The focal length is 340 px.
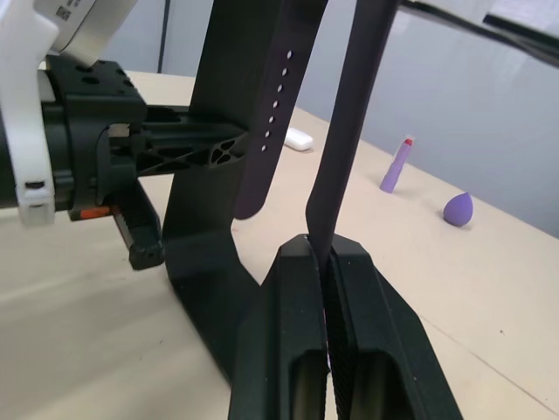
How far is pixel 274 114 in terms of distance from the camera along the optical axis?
0.177 metres

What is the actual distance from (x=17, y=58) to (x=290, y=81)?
110mm

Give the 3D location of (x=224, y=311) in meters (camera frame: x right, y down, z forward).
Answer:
(-0.032, 0.060, 0.203)

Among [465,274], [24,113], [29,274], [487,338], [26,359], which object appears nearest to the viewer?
[24,113]

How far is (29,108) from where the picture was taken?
10.5 cm

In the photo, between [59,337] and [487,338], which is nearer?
[59,337]

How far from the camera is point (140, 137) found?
0.134 meters

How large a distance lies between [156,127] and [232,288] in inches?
4.55

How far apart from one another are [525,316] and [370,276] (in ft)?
1.064

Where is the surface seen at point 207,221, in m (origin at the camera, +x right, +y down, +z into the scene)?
(-0.044, 0.008, 0.209)

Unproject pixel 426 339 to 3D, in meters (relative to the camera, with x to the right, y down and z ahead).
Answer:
(0.027, 0.024, 0.063)

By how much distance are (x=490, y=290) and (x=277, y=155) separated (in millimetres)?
267

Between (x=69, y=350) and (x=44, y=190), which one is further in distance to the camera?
(x=69, y=350)

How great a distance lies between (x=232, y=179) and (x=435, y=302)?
207mm

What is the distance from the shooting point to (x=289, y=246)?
7.9 cm

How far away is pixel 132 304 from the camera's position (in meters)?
0.197

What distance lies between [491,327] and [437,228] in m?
0.161

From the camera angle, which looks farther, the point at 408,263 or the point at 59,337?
the point at 408,263

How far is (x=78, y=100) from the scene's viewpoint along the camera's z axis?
0.371ft

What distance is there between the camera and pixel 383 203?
44.0 centimetres

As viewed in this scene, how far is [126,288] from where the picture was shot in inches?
8.09

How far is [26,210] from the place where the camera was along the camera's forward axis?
115 millimetres

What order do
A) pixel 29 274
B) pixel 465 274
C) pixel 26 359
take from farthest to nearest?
pixel 465 274, pixel 29 274, pixel 26 359
